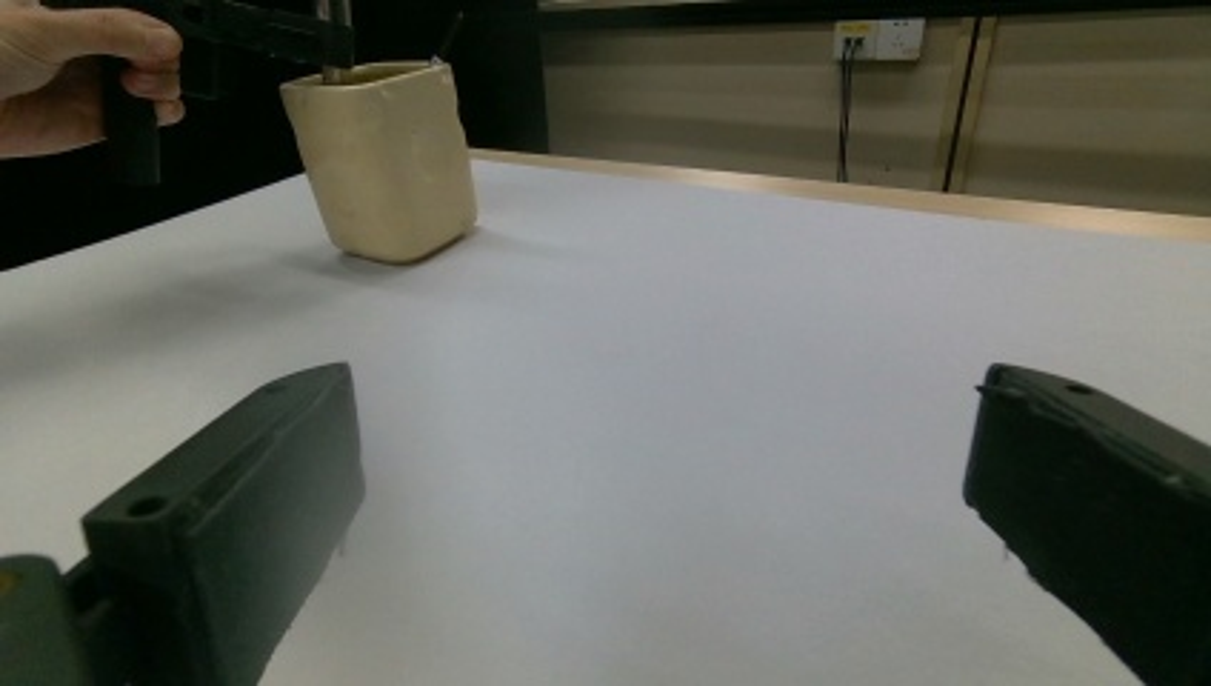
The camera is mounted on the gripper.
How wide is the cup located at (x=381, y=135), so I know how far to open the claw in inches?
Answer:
3.8
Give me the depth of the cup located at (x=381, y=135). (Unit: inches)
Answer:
13.7
